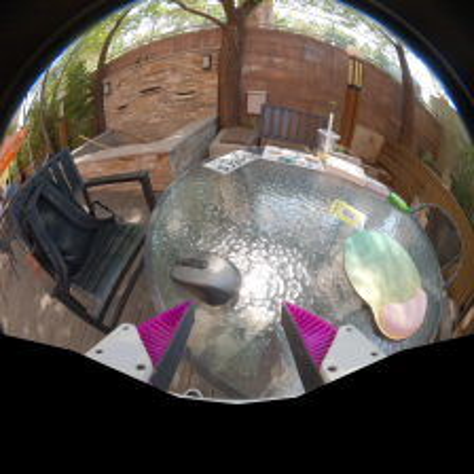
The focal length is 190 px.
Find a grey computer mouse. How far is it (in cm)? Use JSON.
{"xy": [212, 278], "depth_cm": 21.2}
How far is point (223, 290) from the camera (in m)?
0.21
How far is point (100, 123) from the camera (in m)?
2.69
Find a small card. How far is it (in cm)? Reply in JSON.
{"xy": [339, 210], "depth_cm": 38.0}
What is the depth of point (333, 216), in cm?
36.0
